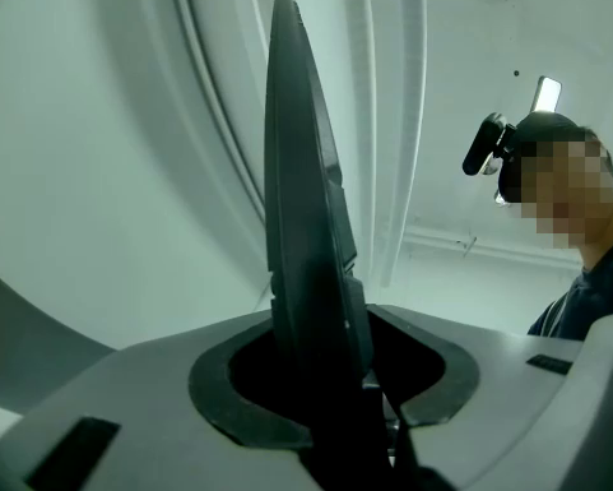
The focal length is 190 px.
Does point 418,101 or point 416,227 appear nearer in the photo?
point 418,101

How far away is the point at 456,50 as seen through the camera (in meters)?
0.44

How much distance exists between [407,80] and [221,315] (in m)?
1.25

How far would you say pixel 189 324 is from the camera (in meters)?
0.70

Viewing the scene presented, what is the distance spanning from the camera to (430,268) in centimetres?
140.8

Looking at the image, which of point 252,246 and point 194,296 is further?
point 252,246

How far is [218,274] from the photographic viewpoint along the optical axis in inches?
32.99

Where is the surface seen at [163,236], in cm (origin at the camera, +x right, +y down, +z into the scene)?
(-49.0, -1.6, 59.7)

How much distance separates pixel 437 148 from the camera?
0.85 m

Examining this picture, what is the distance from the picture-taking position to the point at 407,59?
432 mm

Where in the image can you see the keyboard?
(300, 208)

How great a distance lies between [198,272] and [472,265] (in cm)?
189.3

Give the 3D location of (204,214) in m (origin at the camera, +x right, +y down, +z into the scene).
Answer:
(-0.414, -0.113, 0.739)

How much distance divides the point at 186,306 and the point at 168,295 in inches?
3.57

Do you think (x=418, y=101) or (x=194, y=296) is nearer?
(x=418, y=101)

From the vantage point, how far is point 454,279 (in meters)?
1.30

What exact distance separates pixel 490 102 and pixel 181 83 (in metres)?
1.38

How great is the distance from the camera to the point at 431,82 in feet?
1.97
